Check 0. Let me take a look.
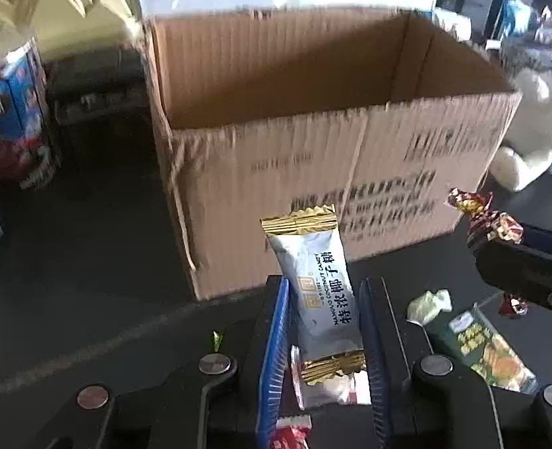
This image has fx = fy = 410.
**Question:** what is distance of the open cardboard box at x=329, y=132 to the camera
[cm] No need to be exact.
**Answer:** 20 cm

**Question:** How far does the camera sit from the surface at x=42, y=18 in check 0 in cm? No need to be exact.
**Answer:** 34 cm

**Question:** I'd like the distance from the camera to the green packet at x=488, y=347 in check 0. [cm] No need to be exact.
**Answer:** 26 cm

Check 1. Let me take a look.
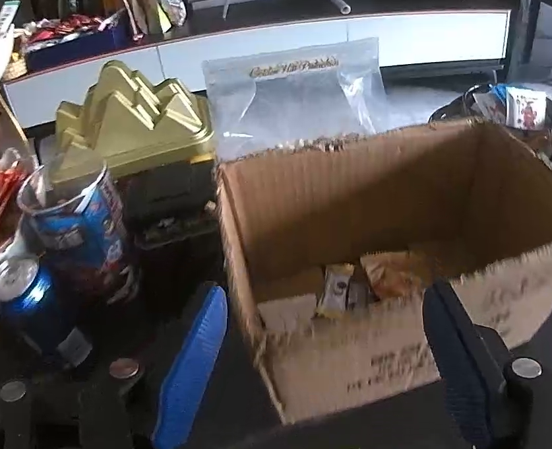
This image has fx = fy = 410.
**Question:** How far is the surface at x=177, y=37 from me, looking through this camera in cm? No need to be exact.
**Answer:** 123 cm

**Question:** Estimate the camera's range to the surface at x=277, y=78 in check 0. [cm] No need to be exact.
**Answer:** 33 cm

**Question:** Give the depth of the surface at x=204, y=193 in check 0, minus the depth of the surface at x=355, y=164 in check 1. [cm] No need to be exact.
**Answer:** -11 cm

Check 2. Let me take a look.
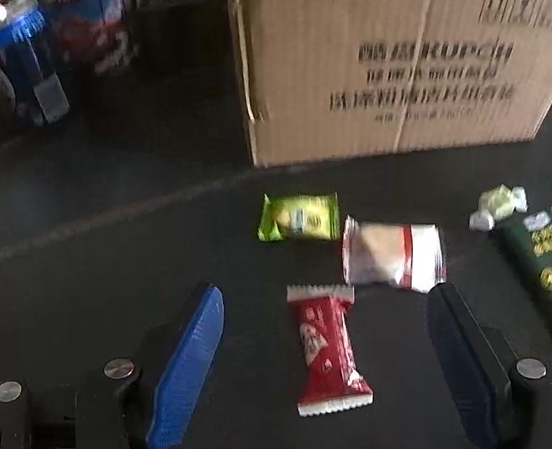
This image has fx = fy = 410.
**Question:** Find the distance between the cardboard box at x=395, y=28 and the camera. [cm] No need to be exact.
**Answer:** 19 cm

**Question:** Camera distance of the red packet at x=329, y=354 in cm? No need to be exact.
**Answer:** 18 cm

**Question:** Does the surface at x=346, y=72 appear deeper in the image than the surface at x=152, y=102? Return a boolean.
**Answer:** false

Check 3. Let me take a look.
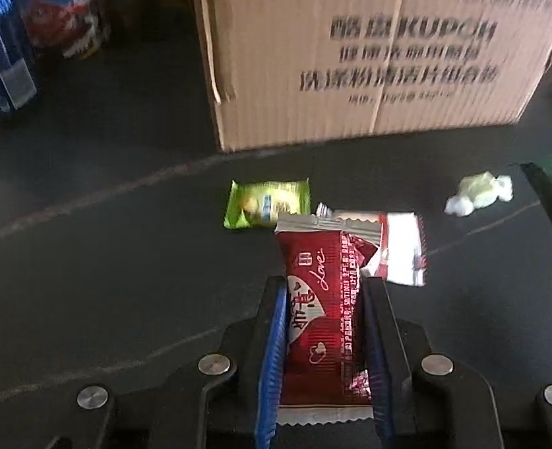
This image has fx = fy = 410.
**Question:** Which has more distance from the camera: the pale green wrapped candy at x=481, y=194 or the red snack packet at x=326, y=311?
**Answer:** the pale green wrapped candy

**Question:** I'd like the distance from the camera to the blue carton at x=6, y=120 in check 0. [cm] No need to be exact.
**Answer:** 29 cm

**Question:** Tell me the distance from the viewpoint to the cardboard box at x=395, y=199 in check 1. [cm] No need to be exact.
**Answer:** 35 cm

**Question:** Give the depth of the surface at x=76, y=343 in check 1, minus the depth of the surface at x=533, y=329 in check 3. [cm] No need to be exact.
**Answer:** 15 cm

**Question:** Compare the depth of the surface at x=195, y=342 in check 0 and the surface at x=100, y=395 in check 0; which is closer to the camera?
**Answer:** the surface at x=100, y=395 in check 0

